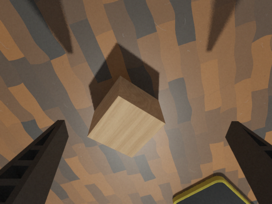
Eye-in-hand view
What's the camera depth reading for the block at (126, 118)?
about 12.0 cm
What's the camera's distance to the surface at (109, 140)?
about 12.9 cm
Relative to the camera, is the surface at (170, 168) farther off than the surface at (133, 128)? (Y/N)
Y
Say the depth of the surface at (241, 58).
about 13.5 cm
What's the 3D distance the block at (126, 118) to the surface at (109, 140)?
about 2.3 cm
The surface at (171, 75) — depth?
about 14.0 cm
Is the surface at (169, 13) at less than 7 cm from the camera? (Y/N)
N
